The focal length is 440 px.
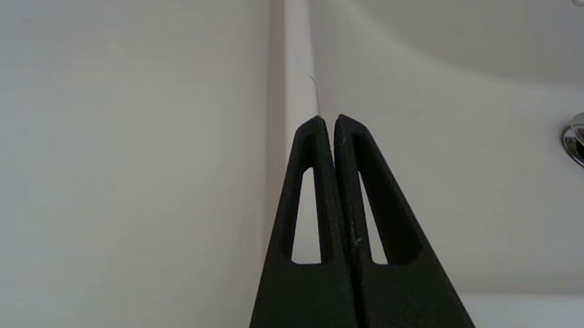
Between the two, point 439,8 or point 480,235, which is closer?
point 480,235

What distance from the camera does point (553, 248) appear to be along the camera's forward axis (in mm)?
321

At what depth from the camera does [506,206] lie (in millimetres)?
340

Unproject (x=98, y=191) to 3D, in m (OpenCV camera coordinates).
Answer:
(-0.102, 0.015, 0.233)

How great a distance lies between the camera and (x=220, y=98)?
0.291m

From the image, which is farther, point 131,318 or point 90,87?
point 90,87

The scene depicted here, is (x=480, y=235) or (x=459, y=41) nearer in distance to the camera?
(x=480, y=235)

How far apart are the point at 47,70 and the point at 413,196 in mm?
270

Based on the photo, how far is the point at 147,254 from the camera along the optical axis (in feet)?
0.699

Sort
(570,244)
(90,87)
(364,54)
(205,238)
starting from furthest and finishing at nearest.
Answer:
(364,54) > (570,244) > (90,87) > (205,238)

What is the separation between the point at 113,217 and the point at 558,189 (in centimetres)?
34.0

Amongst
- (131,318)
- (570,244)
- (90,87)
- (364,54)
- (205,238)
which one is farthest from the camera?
(364,54)

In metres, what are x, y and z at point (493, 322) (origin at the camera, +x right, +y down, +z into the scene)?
(0.060, 0.048, 0.133)

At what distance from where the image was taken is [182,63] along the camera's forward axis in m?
0.309

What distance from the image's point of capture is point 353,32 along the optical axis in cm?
39.7

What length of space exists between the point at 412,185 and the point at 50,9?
30.7 cm

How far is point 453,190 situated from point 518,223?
5.3 centimetres

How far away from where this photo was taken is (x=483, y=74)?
0.437 meters

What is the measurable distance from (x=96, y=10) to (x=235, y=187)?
0.657 ft

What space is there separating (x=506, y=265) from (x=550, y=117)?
194 millimetres

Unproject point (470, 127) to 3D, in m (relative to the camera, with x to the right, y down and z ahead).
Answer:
(0.160, -0.033, 0.393)

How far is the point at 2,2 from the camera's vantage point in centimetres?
32.6

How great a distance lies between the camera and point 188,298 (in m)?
0.203
